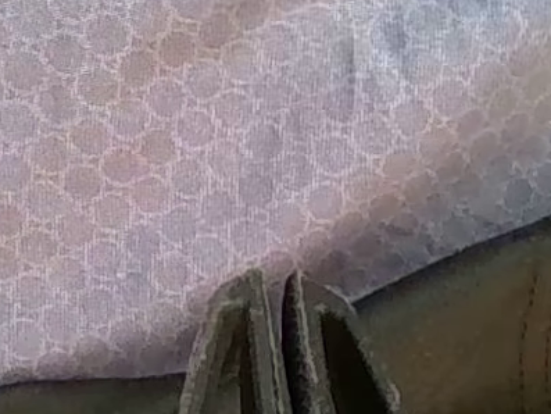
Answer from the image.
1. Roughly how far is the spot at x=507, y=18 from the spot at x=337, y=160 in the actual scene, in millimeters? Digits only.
40
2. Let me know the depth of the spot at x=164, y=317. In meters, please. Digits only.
0.17
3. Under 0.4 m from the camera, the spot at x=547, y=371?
yes
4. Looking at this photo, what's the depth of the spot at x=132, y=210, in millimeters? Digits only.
168
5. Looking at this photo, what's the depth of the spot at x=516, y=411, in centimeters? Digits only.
19
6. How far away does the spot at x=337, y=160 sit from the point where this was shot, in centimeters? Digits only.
17
